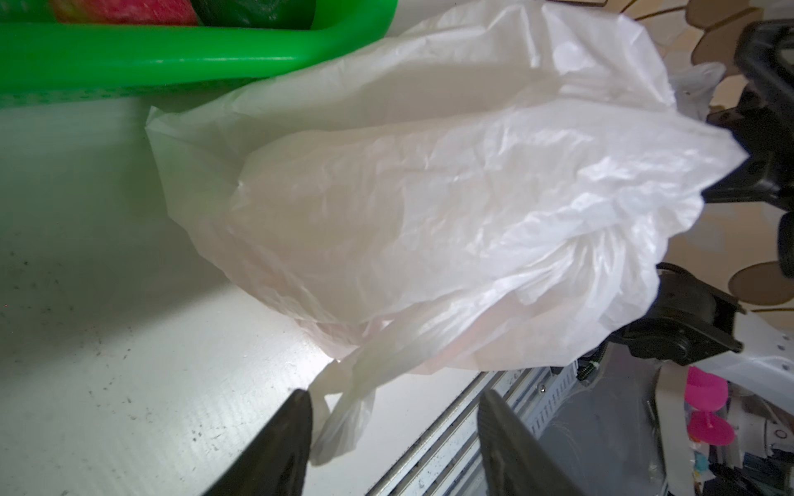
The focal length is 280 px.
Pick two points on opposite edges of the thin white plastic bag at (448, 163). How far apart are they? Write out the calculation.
Actual size ≈ 14.0 cm
Endpoints: (397, 37), (531, 366)
Size in the image = √((531 − 397)² + (366 − 37)²) = 355 px
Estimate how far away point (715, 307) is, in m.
0.290
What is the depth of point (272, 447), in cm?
6.7
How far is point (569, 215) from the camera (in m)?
0.078
